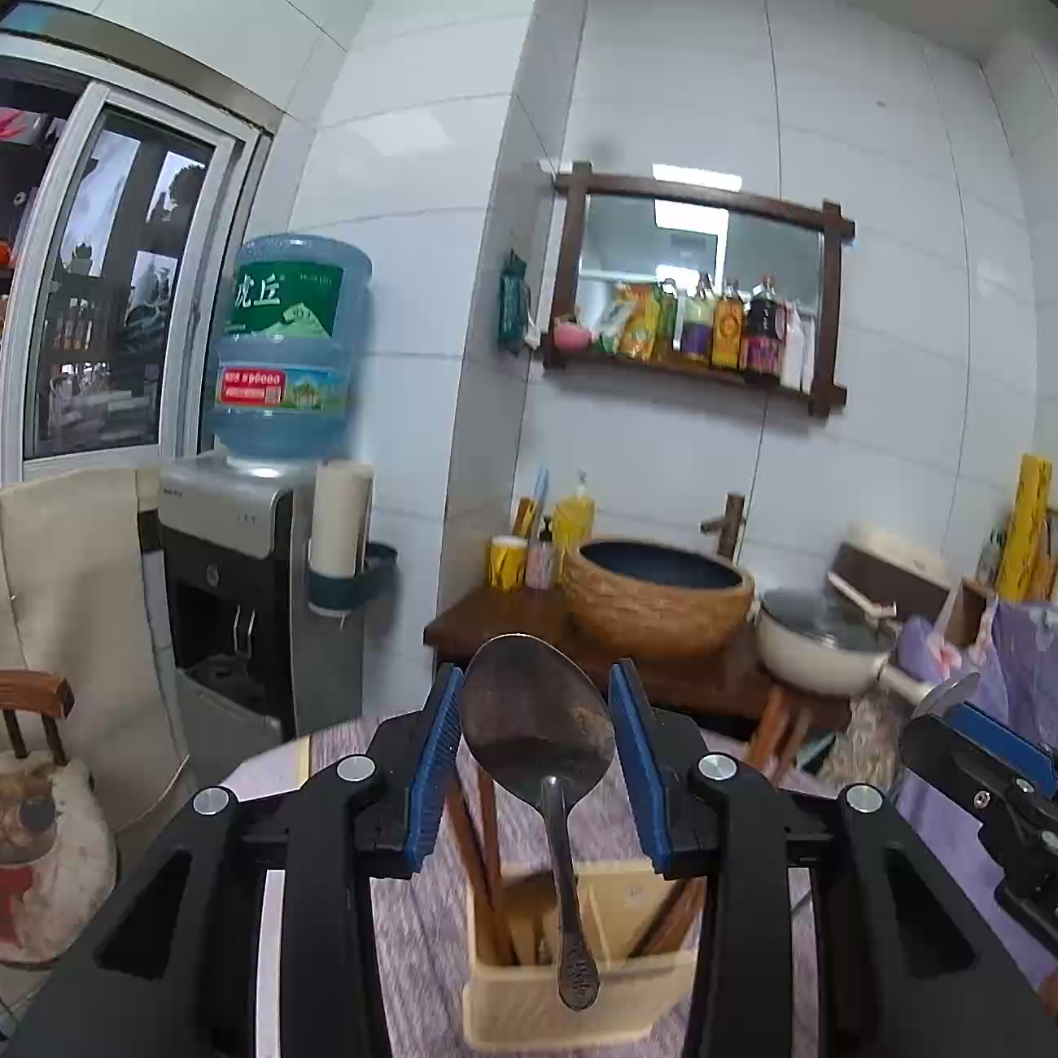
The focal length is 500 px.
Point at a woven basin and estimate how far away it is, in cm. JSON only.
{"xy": [654, 601], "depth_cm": 80.1}
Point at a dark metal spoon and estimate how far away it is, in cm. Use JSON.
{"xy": [536, 725], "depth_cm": 10.5}
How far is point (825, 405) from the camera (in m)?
1.00
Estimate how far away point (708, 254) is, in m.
1.03
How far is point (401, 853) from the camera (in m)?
0.06
